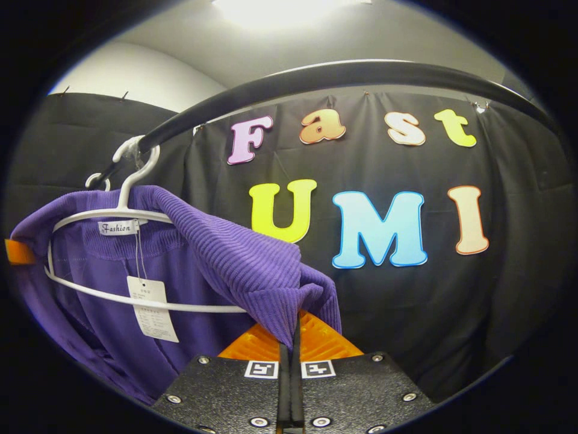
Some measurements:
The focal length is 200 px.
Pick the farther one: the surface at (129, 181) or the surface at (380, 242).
The surface at (380, 242).
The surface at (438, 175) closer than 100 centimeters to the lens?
Yes.
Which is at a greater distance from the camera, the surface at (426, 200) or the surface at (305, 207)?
The surface at (305, 207).
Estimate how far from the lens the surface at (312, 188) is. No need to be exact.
About 78 centimeters.
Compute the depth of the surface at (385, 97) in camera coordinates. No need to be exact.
About 74 centimeters.
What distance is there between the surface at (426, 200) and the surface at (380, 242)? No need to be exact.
About 26 centimeters.
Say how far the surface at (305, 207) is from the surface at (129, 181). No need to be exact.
About 67 centimeters.
